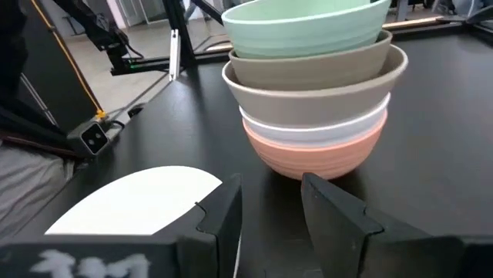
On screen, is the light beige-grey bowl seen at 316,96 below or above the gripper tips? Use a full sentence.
In the frame, the light beige-grey bowl seen at 316,96 is above the gripper tips.

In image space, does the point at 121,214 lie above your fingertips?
No.

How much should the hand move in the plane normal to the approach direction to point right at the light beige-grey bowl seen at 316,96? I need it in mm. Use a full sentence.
Move the gripper 34 mm to the right and 26 mm up.

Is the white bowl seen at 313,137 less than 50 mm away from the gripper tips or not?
no

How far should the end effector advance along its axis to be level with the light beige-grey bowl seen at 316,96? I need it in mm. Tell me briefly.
59 mm or so.

